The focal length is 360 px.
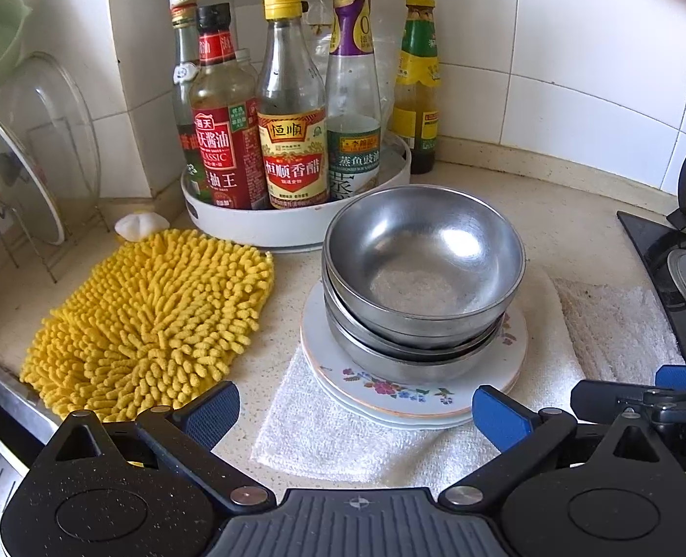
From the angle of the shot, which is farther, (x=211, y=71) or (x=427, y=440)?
(x=211, y=71)

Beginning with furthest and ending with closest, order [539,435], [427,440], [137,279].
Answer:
[137,279] → [427,440] → [539,435]

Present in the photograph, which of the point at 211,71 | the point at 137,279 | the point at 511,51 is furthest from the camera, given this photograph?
the point at 511,51

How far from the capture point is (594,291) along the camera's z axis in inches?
12.83

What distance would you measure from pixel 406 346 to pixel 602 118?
0.544 meters

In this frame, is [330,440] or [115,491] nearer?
[115,491]

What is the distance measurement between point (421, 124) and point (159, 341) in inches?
16.49

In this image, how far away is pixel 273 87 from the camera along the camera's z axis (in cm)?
27.8

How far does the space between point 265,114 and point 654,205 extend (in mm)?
646

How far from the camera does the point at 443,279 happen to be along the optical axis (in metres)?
0.207

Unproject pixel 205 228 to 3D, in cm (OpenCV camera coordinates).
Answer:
(-15.4, -5.8, 38.8)

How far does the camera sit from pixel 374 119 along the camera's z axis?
1.122 feet

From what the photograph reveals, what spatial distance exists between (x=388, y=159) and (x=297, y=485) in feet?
1.249

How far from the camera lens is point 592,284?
33.8cm

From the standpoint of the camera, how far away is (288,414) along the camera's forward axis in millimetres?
239

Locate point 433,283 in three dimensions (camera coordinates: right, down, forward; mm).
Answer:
(51, 3, 205)

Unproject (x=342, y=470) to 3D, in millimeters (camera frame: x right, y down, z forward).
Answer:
(-1, 118, 204)

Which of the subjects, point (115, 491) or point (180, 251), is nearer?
point (115, 491)

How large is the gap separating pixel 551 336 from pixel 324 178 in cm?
25.0

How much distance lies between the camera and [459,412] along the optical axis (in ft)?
0.669

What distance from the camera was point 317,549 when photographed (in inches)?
1.75

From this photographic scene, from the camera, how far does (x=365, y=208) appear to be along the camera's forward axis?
0.215 m

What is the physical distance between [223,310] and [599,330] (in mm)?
351
